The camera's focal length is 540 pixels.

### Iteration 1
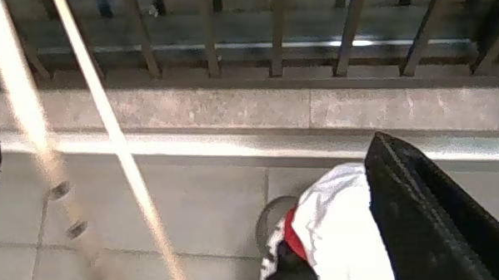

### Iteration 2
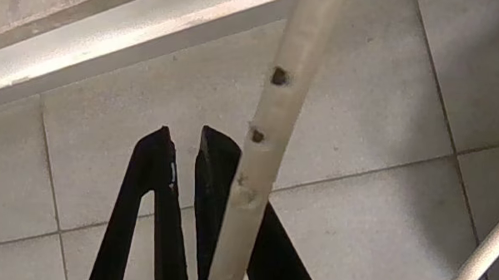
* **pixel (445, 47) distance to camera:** 0.78 m
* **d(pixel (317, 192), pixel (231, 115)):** 0.17 m
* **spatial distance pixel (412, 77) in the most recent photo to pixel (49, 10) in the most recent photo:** 0.48 m
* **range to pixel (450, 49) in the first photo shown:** 1.18 m
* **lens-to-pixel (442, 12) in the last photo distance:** 0.78 m
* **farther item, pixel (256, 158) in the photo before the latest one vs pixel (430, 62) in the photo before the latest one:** pixel (256, 158) in the photo before the latest one
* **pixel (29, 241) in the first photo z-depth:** 1.39 m
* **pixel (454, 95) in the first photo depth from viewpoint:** 1.21 m
